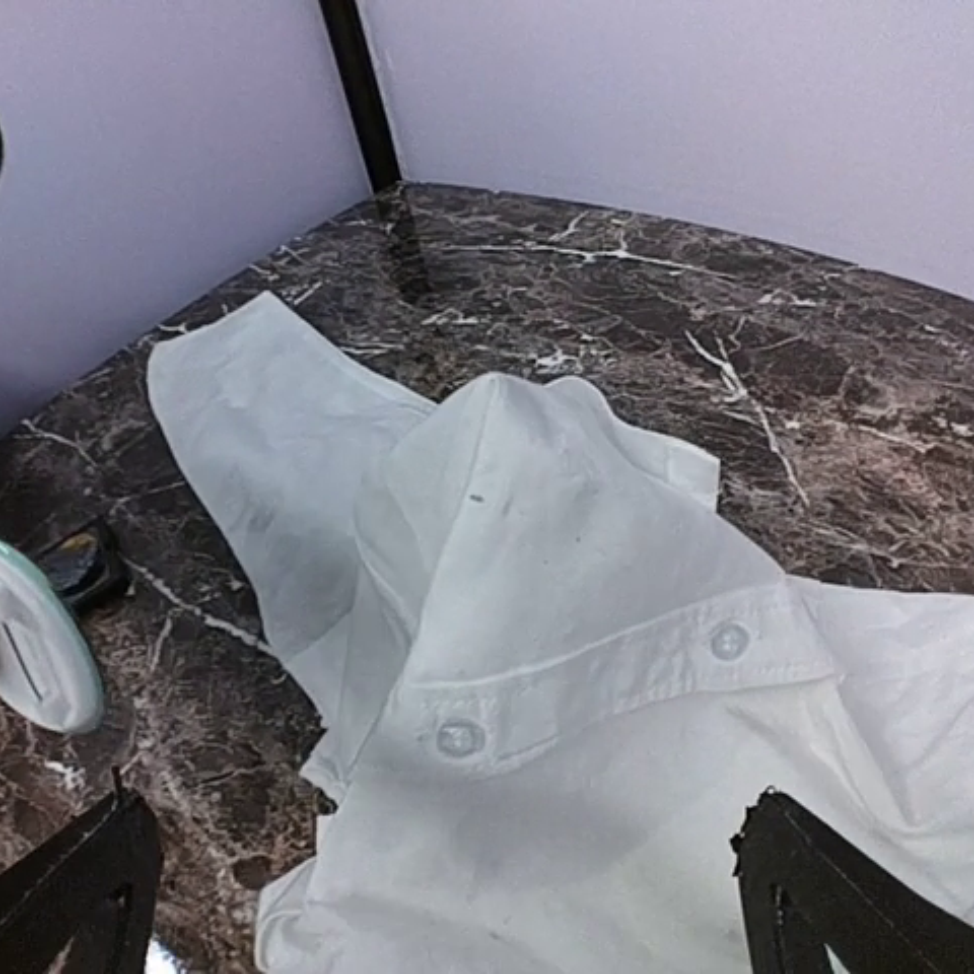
How much further along its pointing direction must the tool tip go to reach the level of the white shirt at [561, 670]? [centimeters]
about 7.1 cm

In which direction and by how much should the end effector translate sideways to align with the white shirt? [centimeters]
2.7 cm right

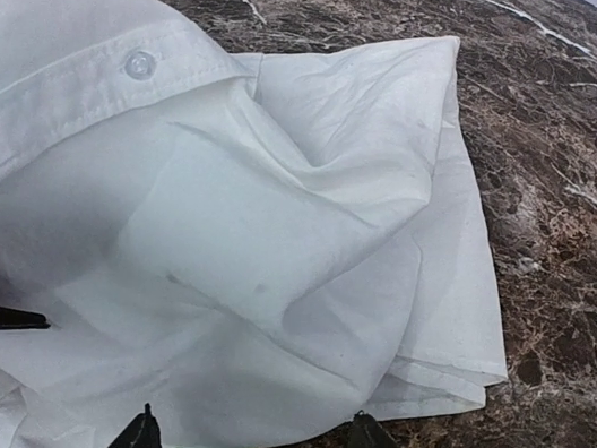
How much further along its pointing direction must the tool tip go to reach the level of the white shirt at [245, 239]? [centimeters]
about 4.7 cm

In which direction and by how much should the end effector translate sideways to align with the white shirt? [centimeters]
0.3 cm left

